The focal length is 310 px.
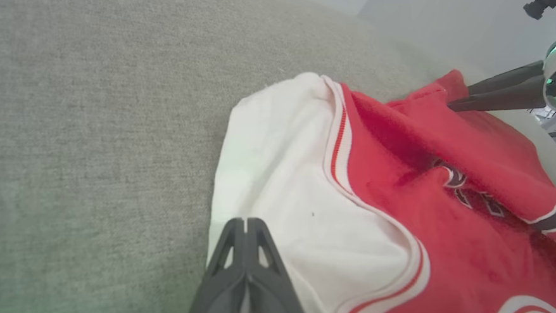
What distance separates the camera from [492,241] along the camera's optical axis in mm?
191

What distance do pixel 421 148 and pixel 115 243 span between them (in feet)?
0.568

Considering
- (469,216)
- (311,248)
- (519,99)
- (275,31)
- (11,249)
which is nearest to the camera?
(11,249)

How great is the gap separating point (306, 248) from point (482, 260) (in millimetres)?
127

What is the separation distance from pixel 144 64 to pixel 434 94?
261 mm

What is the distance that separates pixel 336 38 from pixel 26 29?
8.99 inches

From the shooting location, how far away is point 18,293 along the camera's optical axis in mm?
78

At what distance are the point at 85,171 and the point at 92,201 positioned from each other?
0.013 m

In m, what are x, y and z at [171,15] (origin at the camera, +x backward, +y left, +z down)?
(-0.188, 0.065, -0.086)

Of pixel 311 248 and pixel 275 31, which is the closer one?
pixel 311 248

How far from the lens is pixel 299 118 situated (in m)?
0.158

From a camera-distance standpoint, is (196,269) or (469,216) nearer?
(196,269)

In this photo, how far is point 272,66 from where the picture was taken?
0.203 m

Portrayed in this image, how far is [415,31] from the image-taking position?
3.055ft

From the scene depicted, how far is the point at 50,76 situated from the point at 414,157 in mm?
195

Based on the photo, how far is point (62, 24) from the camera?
14.3cm

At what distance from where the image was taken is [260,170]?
0.134 m

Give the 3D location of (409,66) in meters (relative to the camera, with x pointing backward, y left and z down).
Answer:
(-0.326, -0.129, -0.089)

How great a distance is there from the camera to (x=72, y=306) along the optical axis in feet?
0.272

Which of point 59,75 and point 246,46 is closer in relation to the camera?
point 59,75

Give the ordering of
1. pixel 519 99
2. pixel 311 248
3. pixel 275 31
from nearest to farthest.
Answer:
pixel 311 248 → pixel 275 31 → pixel 519 99

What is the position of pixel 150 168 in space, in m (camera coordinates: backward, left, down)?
(-0.118, 0.050, 0.004)

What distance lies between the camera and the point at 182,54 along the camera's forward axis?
0.552ft
